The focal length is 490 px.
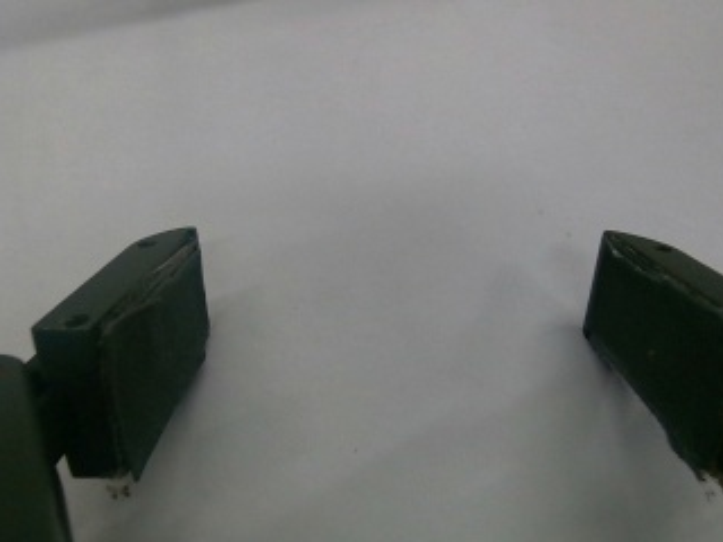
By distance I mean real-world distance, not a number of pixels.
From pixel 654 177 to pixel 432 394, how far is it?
9.0 centimetres

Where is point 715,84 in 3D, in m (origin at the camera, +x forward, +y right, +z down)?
(0.157, 0.115, -0.061)

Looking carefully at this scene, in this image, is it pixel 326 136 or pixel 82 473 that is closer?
pixel 82 473

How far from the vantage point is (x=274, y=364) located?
10.3cm

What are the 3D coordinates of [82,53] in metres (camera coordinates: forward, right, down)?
(0.161, -0.092, -0.072)

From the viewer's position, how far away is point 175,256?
3.34 inches

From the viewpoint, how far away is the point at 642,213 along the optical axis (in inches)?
5.01

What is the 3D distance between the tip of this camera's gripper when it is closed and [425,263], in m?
0.011

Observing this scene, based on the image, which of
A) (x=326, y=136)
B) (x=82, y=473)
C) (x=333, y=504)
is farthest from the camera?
(x=326, y=136)

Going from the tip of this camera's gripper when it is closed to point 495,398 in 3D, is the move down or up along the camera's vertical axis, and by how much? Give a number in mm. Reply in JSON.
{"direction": "down", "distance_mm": 19}

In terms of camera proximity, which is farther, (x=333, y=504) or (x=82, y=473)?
(x=333, y=504)

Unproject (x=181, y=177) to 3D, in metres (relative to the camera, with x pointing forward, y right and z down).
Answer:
(0.131, -0.048, -0.025)

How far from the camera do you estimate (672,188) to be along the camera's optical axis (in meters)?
0.132

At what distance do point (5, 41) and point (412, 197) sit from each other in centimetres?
14.8

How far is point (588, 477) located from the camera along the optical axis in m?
0.092

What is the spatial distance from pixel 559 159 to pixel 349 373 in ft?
0.282

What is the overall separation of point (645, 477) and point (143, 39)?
188 mm

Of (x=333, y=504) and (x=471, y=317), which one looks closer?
(x=333, y=504)

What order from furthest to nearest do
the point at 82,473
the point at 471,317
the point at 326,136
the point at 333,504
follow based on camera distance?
the point at 326,136 → the point at 471,317 → the point at 333,504 → the point at 82,473

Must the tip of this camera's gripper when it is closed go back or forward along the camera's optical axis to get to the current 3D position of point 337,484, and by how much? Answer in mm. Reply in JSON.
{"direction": "back", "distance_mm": 23}

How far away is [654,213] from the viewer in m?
0.127

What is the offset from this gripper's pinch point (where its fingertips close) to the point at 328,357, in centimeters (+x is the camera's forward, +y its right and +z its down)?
(-0.9, -1.8, 1.1)

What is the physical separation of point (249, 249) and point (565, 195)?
0.084 metres

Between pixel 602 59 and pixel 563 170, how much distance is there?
5.8 centimetres

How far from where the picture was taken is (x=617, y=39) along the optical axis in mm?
170

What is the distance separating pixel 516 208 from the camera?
0.127 metres

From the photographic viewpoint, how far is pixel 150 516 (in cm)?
8.8
